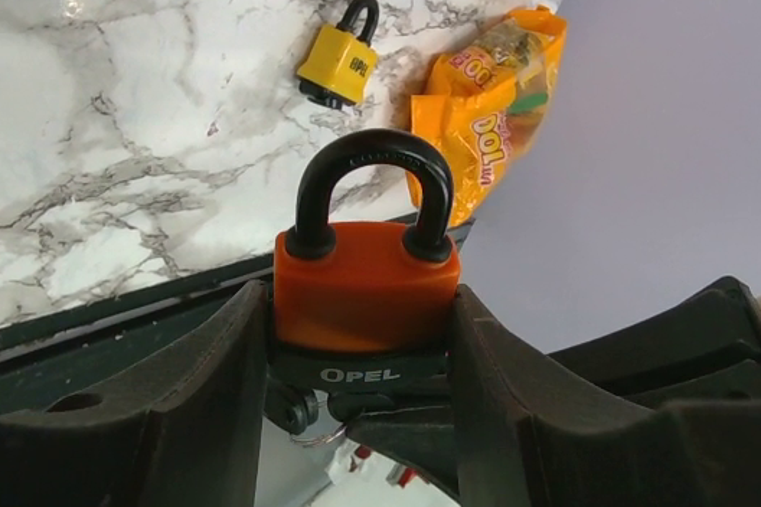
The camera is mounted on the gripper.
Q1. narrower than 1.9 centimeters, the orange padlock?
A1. no

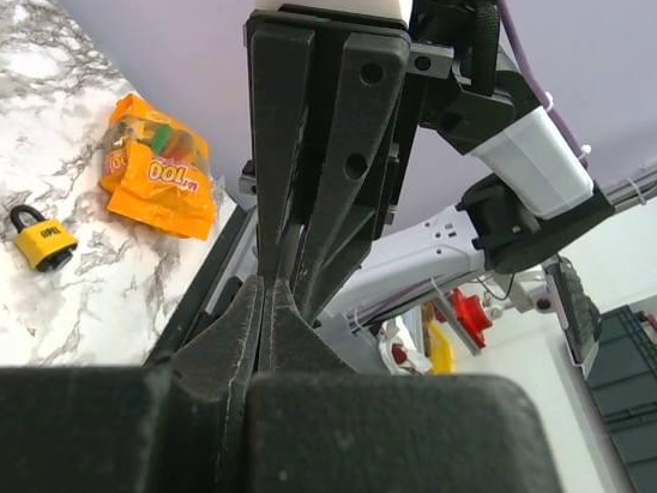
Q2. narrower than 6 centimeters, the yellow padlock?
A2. yes

